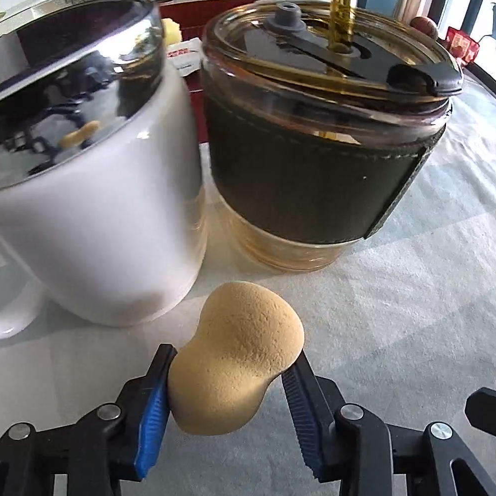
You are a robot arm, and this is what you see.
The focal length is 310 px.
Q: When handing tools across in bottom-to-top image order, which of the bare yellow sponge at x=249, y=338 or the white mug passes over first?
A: the bare yellow sponge
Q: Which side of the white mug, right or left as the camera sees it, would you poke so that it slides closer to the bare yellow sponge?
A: left
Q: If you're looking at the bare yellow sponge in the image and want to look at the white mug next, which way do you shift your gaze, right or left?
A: left
